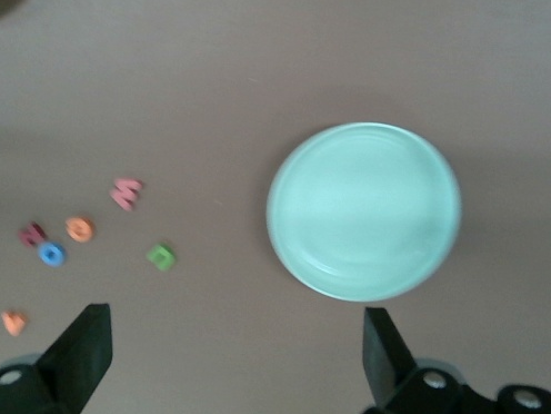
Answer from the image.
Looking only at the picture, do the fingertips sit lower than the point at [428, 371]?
No.

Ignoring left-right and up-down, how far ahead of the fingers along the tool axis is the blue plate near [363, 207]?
The blue plate near [363, 207] is 11.9 inches ahead.

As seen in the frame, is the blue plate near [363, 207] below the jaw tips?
No.

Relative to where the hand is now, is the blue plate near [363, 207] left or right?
Pretty sure it's right.

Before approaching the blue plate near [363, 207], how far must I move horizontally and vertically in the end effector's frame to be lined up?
You'd move 4.6 inches to the right and 1.1 inches down.

